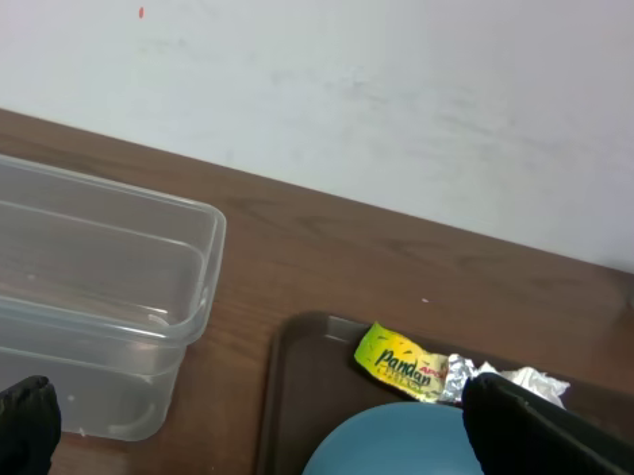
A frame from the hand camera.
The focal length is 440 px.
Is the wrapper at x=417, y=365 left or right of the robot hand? Right
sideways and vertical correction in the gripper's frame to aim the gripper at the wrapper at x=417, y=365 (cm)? 12.1 cm to the right, then 15.7 cm down
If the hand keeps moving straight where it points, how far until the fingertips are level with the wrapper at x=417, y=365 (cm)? 18.8 cm
